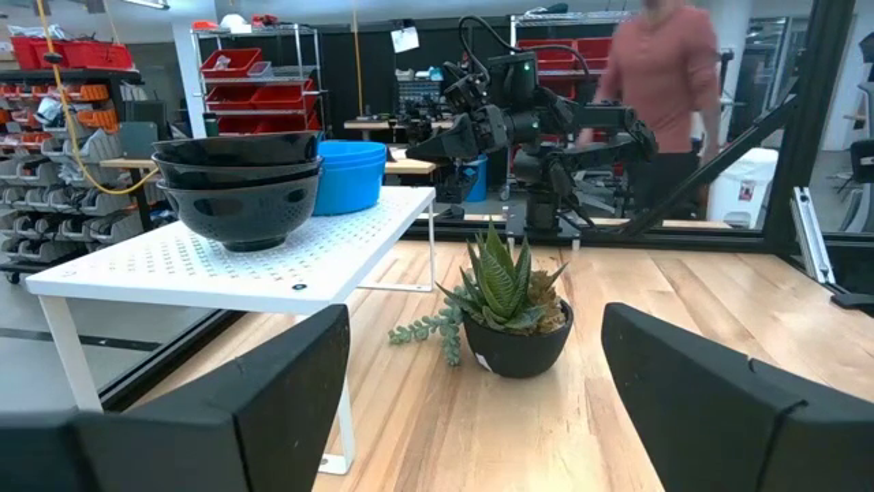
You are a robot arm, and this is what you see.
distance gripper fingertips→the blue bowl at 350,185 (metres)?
0.360 m
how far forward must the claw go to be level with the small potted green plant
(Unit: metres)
0.238 m
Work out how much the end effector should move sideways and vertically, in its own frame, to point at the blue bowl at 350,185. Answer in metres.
left 0.102 m, down 0.034 m
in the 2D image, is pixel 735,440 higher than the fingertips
no
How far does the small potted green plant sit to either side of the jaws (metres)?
right 0.046 m
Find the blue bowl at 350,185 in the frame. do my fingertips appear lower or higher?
lower
